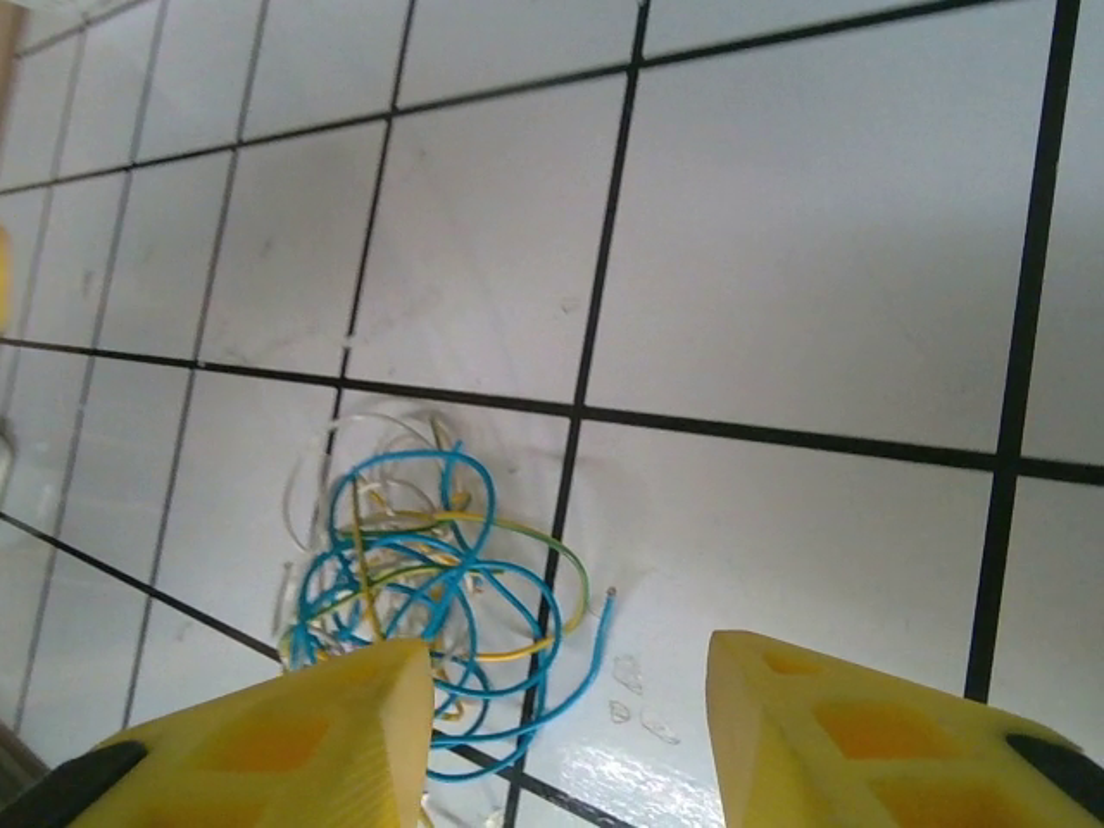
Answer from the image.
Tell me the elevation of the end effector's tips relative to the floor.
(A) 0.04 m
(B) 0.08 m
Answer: (B)
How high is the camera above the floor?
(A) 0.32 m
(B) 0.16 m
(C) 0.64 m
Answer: (B)
